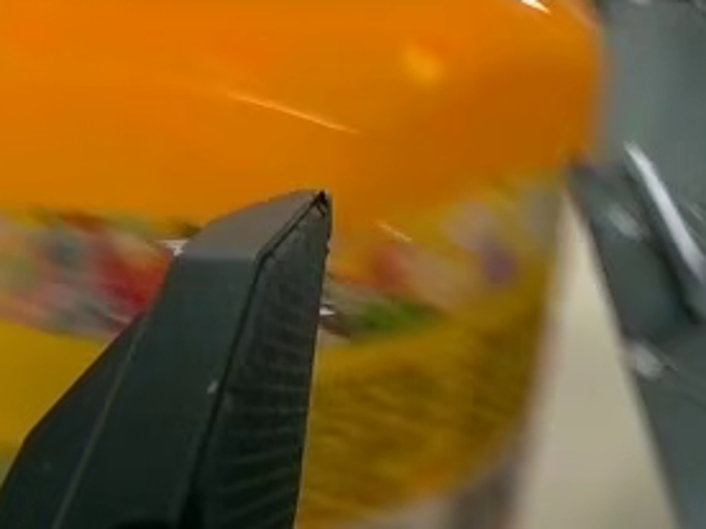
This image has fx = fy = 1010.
How far does the point at (556, 80) sit from the point at (438, 512)? I need it in centimeters.
Answer:
7.5 cm
Which is nearest the camera out of the point at (103, 244) and the point at (282, 241)?
Answer:
The point at (282, 241)
From where this photo was taken, how far away is the point at (287, 111)? I need it in centimeters.
Answer:
13.2 cm
